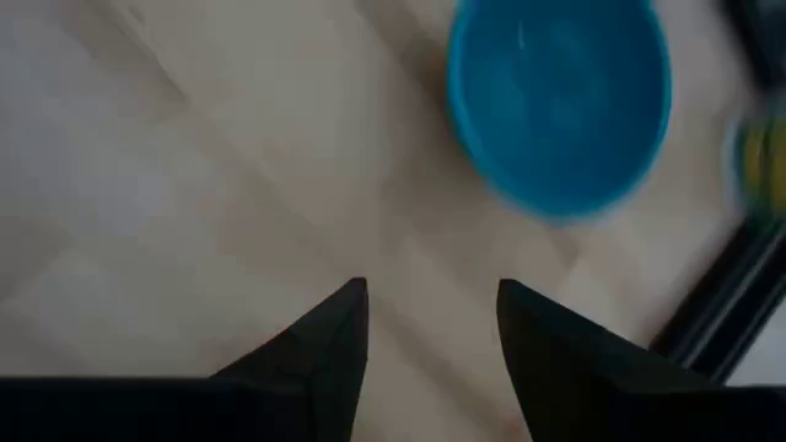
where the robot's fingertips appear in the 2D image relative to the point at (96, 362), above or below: above
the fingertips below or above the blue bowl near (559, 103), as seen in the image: below
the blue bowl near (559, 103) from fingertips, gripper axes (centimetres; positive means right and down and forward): (+10.2, -3.6, +18.8)
